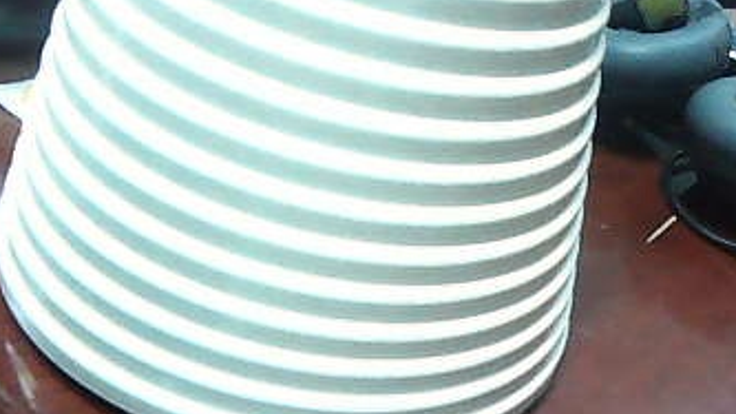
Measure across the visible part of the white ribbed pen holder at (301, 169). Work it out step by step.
Physical size ≈ 13.6 cm
Edge pixels: (35, 85), (588, 153)
Size in the image = sqrt((588 - 35)^2 + (153 - 85)^2) = 557 px
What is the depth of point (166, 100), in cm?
21.3
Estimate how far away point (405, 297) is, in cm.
23.8
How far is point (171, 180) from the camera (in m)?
0.22
